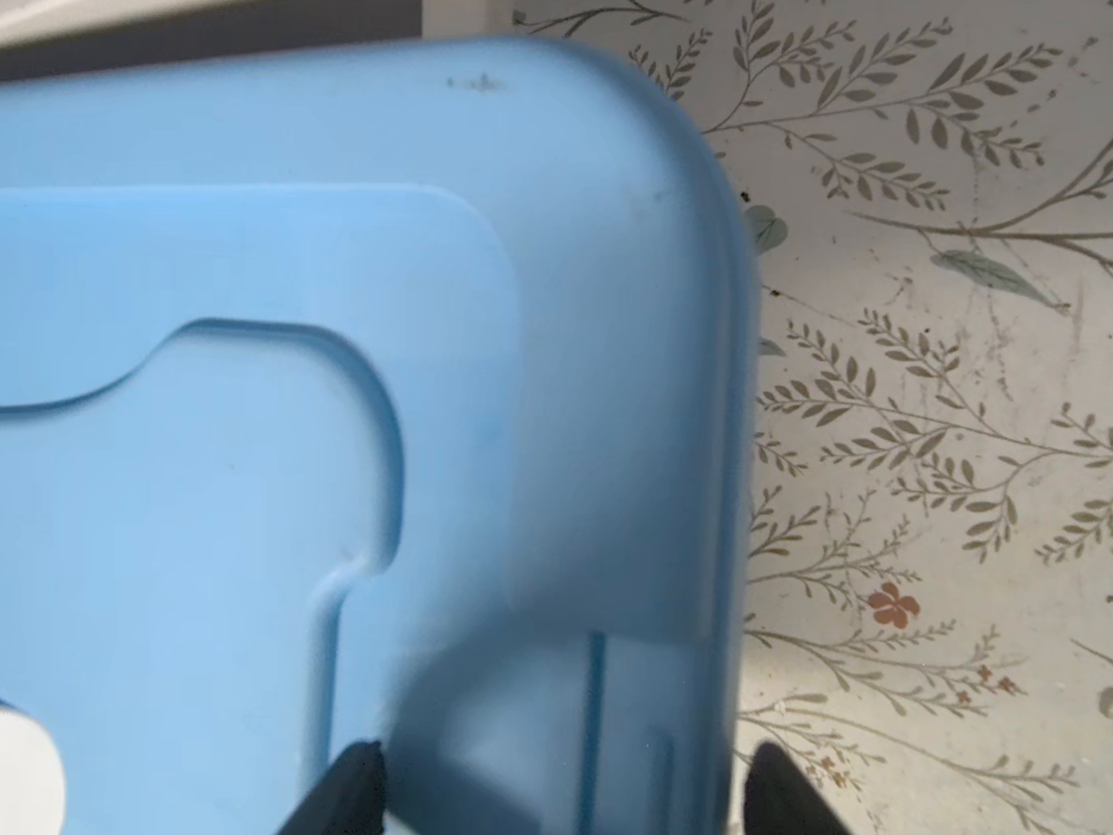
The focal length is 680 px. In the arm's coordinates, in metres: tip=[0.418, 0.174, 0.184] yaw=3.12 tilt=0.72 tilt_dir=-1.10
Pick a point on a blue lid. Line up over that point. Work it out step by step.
Blue lid: pixel (201, 407)
Spot straight below the gripper: (557, 780)
Offset right in the image ≈ -0.053 m
Offset up in the image ≈ 0.050 m
Image right, in the arm's axes = (cos(yaw), sin(yaw)) = (cos(3.12), sin(3.12)) = (-1.000, 0.022)
Image up, in the arm's axes = (-sin(yaw), cos(yaw)) = (-0.022, -1.000)
Move = offset right × image right + offset up × image up = -0.053 × (-1.000, 0.022) + 0.050 × (-0.022, -1.000) = (0.052, -0.051) m
Goal = tip + move = (0.418, 0.174) + (0.052, -0.051) = (0.470, 0.123) m
Length of the move = √(0.052² + (-0.051)²) = 0.073 m
Lined up to begin with (within 0.02 m)? 0.073 ≥ 0.02, so no
